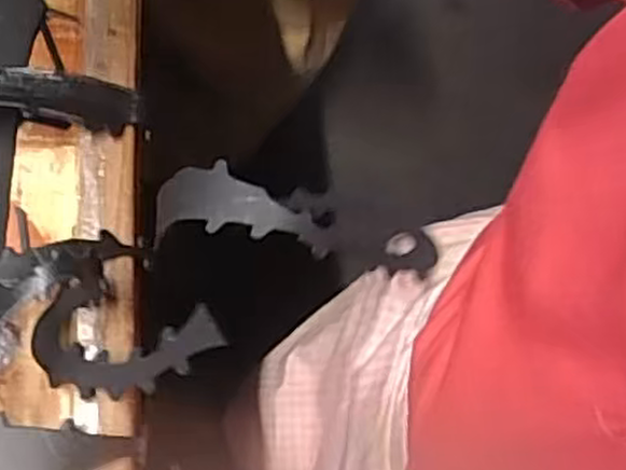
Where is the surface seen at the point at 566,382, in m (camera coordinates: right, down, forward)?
(0.091, 0.054, 0.300)

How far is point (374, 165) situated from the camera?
1.523 m

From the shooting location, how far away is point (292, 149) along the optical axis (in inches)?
57.29

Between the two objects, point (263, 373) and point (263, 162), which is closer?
point (263, 373)

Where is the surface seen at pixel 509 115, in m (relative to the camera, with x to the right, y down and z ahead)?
(0.363, -0.223, 1.541)

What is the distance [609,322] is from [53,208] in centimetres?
32.9

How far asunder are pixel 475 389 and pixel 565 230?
0.080 metres

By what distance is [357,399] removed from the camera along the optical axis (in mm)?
519

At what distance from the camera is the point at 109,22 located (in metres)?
0.517

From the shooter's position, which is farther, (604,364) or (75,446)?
(75,446)

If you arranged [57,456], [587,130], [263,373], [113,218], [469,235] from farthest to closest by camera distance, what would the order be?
[263,373] > [469,235] > [113,218] > [57,456] > [587,130]

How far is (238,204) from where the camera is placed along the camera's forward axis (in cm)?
47.4

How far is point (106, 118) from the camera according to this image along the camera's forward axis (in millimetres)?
483

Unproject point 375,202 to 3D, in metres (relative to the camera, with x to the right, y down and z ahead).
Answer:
(0.117, -0.063, 1.549)

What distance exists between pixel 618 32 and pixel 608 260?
85mm

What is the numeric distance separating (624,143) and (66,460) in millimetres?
291

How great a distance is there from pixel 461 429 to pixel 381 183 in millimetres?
1195

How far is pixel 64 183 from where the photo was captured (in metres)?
0.486

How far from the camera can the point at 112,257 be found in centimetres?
44.6

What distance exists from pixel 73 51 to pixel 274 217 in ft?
0.627

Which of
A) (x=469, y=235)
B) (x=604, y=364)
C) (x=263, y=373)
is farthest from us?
(x=263, y=373)

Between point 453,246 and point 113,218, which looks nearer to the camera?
point 113,218

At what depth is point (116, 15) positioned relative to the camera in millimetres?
517
